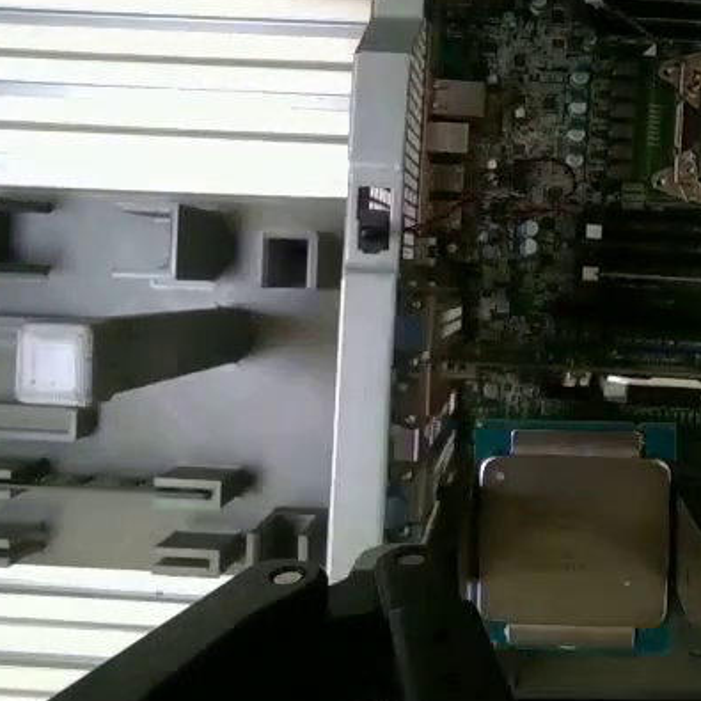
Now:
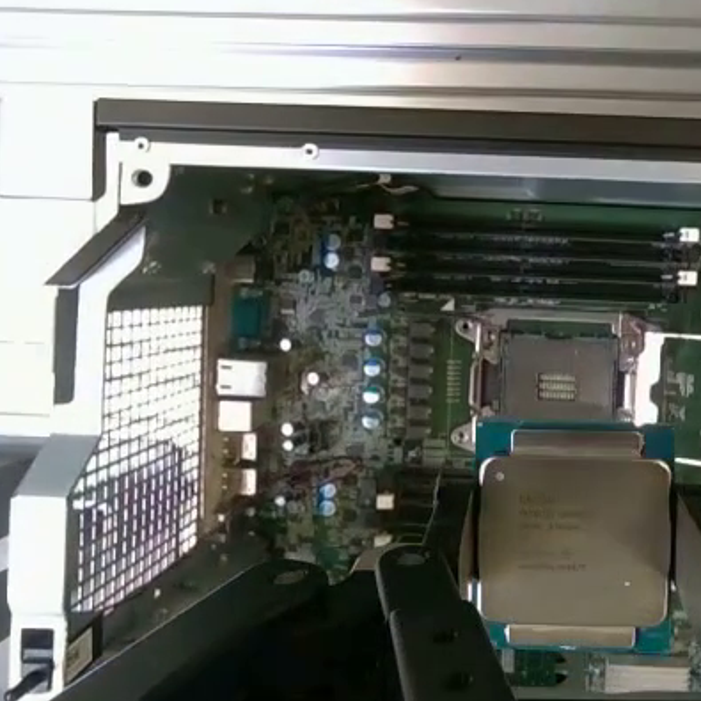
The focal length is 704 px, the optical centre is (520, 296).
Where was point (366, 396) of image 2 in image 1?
[570, 135]
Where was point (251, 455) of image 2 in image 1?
[458, 189]
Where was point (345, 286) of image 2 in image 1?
[547, 30]
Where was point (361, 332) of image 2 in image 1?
[563, 75]
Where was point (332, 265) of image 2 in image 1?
[539, 5]
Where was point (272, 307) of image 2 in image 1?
[473, 51]
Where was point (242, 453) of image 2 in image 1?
[449, 186]
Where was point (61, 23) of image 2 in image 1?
out of view
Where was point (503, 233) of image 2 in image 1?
out of view
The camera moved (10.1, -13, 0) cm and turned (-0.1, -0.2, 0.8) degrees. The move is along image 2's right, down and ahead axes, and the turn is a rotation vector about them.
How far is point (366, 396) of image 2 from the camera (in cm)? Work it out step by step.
In image 1: (570, 135)
Lens distortion: small
Corrected for the turn = (570, 135) rotated by (0.1, 0.2, -0.8) degrees = (570, 133)
Disparity in y = 133 - 396 = -263 px
Pixels from centre = 133 - 296 = -163 px
Depth = (focal length · move down - pixels from centre · move ahead) / disparity = (704 · (-13) - (-163) · 0) / (-263) = (-9152 - 0) / (-263) = -9152 / (-263) = 34.8 cm
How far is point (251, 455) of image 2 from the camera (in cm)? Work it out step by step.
In image 1: (458, 189)
Lens distortion: small
Corrected for the turn = (458, 189) rotated by (0.1, 0.2, -0.8) degrees = (459, 189)
Disparity in y = 189 - 455 = -266 px
Pixels from centre = 189 - 296 = -107 px
Depth = (focal length · move down - pixels from centre · move ahead) / disparity = (704 · (-13) - (-107) · 0) / (-266) = (-9152 - 0) / (-266) = -9152 / (-266) = 34.4 cm
